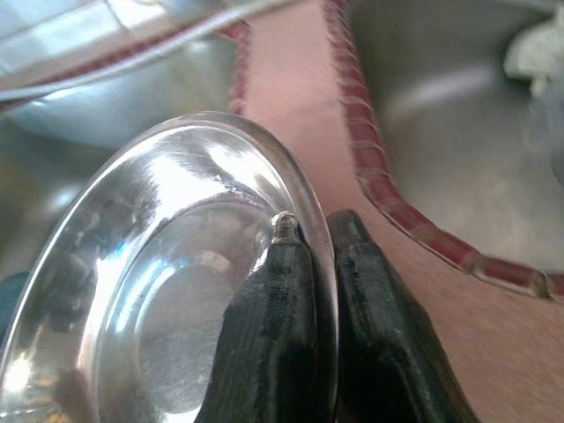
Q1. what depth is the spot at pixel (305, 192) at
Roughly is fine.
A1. 4 inches.

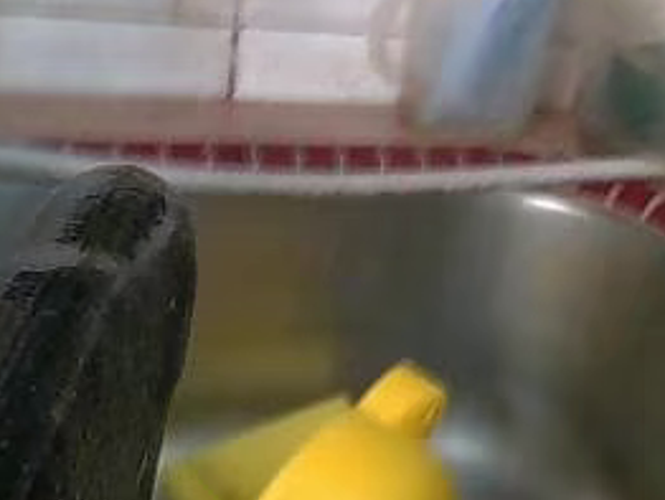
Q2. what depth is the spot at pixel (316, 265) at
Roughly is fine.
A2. 18 inches.

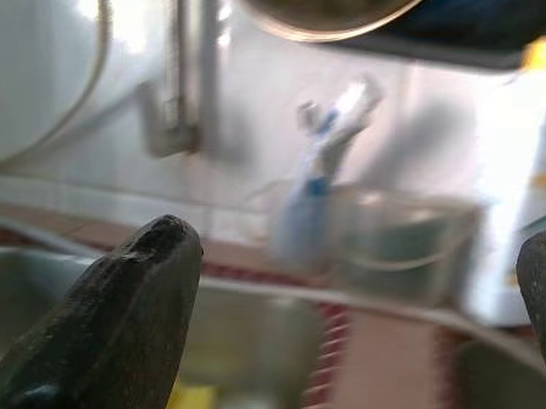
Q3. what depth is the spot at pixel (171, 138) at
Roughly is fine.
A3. 19 inches.

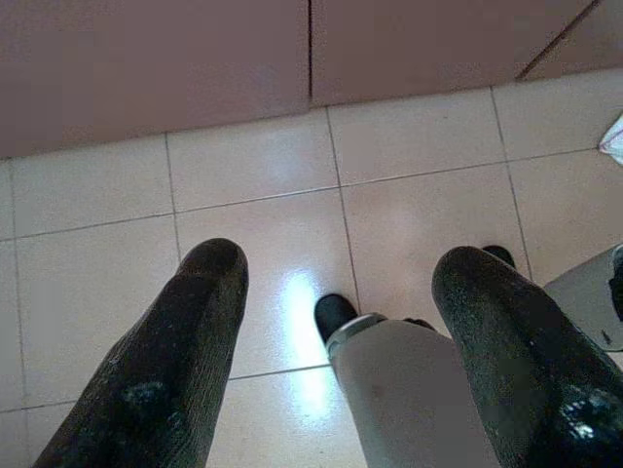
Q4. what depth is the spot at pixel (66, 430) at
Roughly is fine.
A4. 2 inches.

